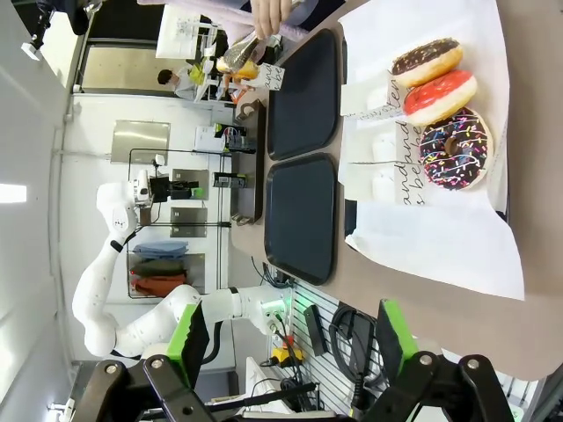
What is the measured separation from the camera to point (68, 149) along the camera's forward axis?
3.642 metres

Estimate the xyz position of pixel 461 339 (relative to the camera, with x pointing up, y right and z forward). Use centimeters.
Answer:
(-15.1, 22.1, 32.9)

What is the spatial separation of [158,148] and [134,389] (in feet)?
14.625

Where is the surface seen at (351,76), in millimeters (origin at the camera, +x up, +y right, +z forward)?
(240, 118, 500)

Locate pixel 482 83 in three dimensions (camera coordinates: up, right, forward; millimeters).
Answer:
(148, 221, 280)

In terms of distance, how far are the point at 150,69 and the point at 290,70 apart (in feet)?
13.959

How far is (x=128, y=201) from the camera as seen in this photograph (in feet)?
2.981

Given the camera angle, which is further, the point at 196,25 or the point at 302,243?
the point at 196,25

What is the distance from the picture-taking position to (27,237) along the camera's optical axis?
276.6 centimetres

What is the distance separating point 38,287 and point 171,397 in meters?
4.148

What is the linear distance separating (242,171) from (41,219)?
135.86 inches

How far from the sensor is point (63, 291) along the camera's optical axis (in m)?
3.683

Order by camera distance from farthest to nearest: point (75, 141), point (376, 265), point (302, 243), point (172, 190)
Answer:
point (75, 141) → point (172, 190) → point (302, 243) → point (376, 265)

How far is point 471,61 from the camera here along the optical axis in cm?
28.8

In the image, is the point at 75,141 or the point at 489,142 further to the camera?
the point at 75,141

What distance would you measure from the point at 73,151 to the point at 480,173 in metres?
4.663

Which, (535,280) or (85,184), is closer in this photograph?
(535,280)

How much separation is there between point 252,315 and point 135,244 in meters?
3.416

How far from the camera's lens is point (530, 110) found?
0.814 feet

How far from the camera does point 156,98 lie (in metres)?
4.044

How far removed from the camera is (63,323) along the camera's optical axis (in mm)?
3569

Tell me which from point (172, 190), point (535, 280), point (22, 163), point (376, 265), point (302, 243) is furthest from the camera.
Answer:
point (22, 163)

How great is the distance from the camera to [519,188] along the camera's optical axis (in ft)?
0.885
